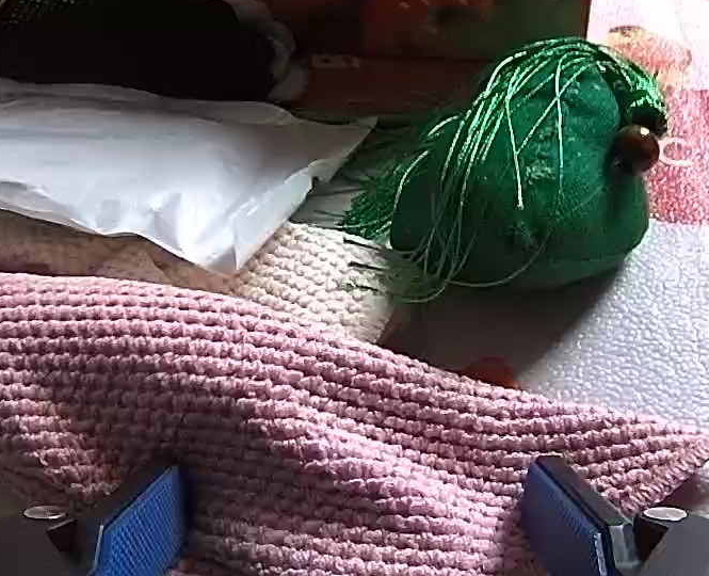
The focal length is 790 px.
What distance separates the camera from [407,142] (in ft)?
0.870

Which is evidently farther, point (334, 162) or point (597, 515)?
point (334, 162)

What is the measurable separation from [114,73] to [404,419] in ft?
0.629

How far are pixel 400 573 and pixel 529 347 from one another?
3.24 inches

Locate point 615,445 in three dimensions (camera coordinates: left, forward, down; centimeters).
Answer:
(-5.1, 14.8, 3.1)

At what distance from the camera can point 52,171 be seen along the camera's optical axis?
0.217 m

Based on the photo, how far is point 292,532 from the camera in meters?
0.152

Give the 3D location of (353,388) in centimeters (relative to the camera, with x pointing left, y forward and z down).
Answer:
(0.0, 16.4, 2.1)

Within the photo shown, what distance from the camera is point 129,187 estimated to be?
21.4 cm

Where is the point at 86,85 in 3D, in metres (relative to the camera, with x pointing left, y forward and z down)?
(0.103, 0.287, -0.078)

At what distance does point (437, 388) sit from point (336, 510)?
33 mm

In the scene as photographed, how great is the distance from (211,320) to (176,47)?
157 mm

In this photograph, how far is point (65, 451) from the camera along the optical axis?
0.162 metres

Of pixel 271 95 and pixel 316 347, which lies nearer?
pixel 316 347

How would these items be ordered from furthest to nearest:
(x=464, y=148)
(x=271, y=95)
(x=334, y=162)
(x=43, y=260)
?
1. (x=271, y=95)
2. (x=334, y=162)
3. (x=43, y=260)
4. (x=464, y=148)

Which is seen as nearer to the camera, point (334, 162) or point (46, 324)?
point (46, 324)

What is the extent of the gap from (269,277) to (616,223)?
0.290 ft

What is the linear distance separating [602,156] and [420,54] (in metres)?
0.133

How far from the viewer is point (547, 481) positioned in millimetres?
126

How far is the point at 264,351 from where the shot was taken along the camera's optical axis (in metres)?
0.161

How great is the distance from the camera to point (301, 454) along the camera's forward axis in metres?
0.152

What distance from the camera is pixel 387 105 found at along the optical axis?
28.2 centimetres

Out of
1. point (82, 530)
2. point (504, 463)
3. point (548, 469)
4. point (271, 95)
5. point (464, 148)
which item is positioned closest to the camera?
point (82, 530)
